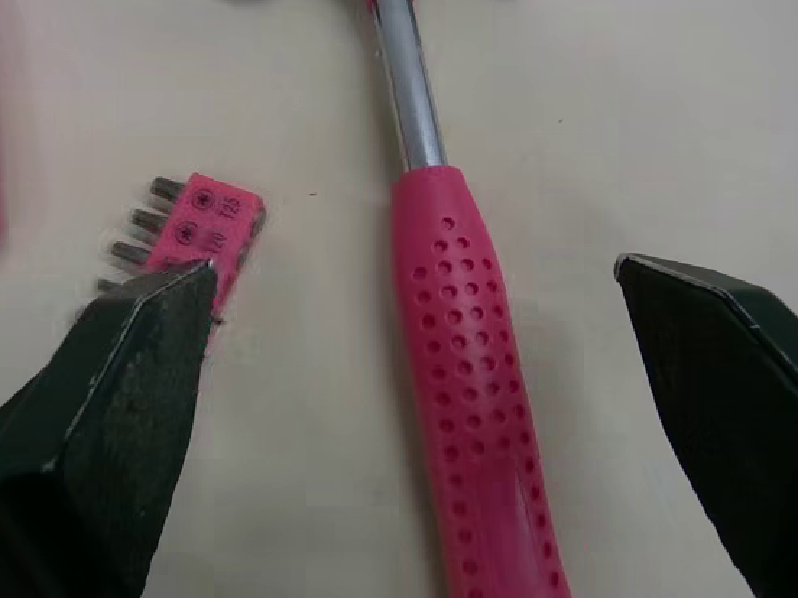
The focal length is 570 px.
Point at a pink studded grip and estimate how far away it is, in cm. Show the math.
Position in the image: (474, 410)
Opposite edges: (417, 399), (520, 377)
Size in the image = √((520 − 417)² + (399 − 377)²) = 105 px
Actual size ≈ 2.0 cm
Distance = focal length × actual size ÷ size in the image = 570 × 2.0 ÷ 105 = 10.9 cm
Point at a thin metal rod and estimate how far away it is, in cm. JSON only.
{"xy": [393, 13], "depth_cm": 13.2}
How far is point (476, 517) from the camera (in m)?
0.103
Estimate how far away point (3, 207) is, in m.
0.127
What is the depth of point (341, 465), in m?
0.114
